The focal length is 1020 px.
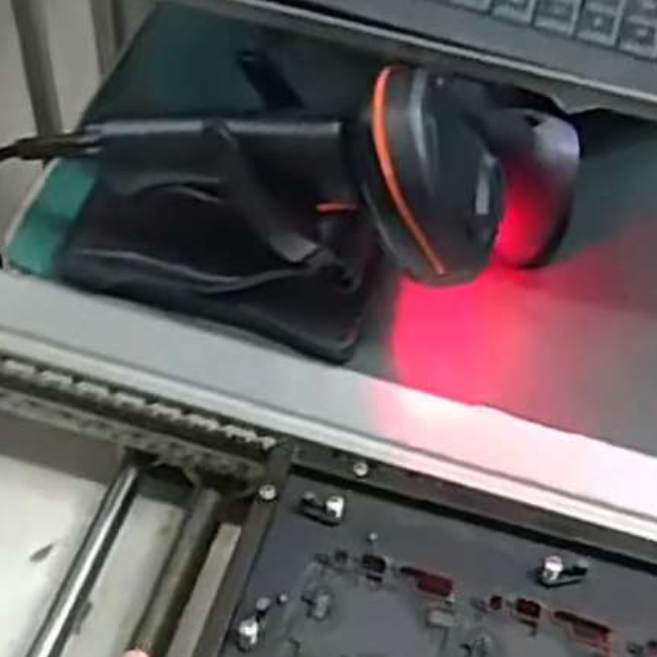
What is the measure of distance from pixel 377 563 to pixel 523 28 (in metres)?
0.233

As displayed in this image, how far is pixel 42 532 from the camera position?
1.855 ft

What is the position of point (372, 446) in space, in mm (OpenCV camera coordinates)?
(21, 57, 487)

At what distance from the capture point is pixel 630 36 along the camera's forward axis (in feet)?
1.410

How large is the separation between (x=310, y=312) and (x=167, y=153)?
105 millimetres

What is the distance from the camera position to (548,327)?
1.864ft

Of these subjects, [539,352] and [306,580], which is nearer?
[306,580]

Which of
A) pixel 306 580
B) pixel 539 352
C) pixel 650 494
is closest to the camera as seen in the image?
pixel 306 580

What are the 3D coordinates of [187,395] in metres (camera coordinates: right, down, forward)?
(-0.068, 0.034, 0.498)

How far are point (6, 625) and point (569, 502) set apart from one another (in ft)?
0.992

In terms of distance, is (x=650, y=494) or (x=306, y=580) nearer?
(x=306, y=580)

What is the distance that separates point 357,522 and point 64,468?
0.700 feet

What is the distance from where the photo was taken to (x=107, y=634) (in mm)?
525

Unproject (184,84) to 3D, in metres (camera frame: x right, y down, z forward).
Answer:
(-0.080, -0.135, 0.600)

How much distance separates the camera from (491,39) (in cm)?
43.2

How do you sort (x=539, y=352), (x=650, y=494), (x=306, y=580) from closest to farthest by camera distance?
(x=306, y=580)
(x=650, y=494)
(x=539, y=352)

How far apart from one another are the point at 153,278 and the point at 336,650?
21.0 centimetres

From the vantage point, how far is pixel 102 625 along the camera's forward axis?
0.530 meters

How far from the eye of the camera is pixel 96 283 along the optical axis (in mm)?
523

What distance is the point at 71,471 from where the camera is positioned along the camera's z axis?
23.06 inches

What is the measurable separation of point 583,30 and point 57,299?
27.8 centimetres

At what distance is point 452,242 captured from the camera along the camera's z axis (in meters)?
0.443

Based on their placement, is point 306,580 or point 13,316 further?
point 13,316
